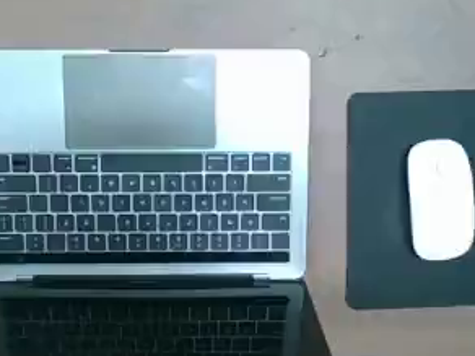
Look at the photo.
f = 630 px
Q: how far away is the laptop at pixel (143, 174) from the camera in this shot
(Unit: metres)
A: 0.578
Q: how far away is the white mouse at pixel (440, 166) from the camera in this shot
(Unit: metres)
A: 0.567
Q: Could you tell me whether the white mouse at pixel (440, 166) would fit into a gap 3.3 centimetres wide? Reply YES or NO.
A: NO
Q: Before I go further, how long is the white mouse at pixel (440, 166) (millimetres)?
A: 111
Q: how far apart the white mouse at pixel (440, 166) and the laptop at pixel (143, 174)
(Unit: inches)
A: 10.6
